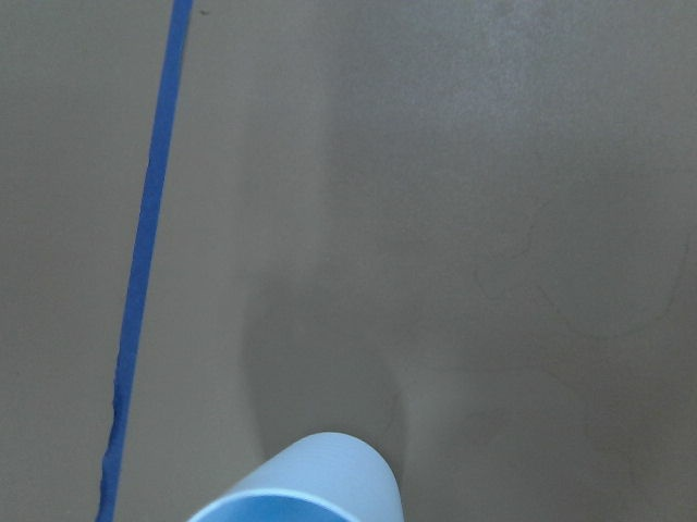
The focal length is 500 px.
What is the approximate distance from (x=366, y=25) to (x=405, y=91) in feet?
0.12

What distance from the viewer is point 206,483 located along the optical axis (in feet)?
0.77

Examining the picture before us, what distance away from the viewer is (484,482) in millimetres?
215

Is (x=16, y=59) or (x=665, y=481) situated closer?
(x=665, y=481)

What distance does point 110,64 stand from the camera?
24.6cm

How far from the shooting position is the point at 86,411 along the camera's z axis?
0.24m

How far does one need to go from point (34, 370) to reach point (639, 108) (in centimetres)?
30.5

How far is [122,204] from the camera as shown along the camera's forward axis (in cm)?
24.3

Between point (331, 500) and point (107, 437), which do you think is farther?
point (107, 437)

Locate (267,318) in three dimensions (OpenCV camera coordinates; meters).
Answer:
(-0.037, 0.027, 0.231)

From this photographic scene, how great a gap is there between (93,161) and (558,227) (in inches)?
8.64

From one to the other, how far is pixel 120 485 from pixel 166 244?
0.389ft

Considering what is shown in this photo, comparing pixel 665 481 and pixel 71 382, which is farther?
pixel 71 382

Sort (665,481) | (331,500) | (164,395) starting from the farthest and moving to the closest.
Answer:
1. (164,395)
2. (665,481)
3. (331,500)

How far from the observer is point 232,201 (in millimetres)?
235

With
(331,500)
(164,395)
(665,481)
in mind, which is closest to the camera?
(331,500)

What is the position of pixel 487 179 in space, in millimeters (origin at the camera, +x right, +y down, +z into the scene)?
(60, -34, 218)

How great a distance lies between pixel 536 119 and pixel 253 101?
12.7cm

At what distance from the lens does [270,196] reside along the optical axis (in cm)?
23.2

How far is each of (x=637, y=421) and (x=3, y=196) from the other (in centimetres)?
31.4

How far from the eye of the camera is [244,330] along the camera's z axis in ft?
0.76

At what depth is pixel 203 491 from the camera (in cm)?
23.5

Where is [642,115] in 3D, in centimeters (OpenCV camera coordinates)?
(12.2, -6.0, 20.9)
